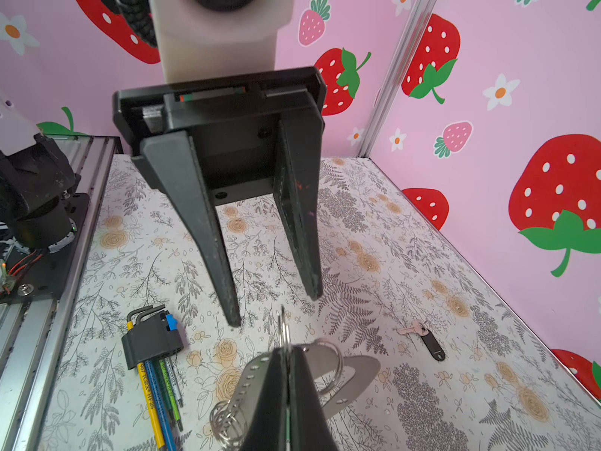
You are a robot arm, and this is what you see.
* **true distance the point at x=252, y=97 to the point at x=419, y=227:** 603 millimeters.
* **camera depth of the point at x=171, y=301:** 357 millimeters.
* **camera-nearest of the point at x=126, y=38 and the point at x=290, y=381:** The point at x=290, y=381.
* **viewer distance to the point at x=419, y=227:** 630 millimeters.
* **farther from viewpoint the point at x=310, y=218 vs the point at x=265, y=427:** The point at x=310, y=218.
